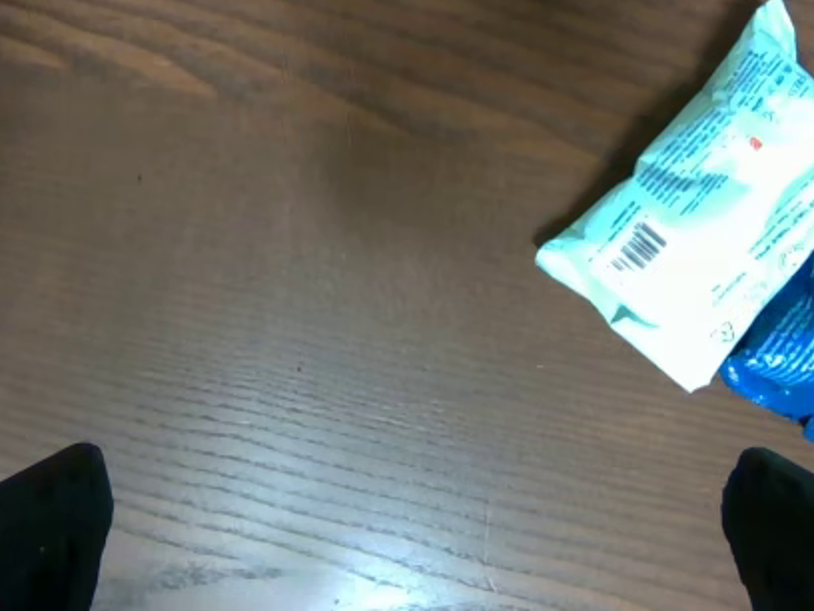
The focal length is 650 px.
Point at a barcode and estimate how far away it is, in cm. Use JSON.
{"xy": [645, 242], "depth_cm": 24.0}
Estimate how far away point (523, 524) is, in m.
0.27
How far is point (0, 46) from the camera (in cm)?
25.5
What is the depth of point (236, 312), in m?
0.26
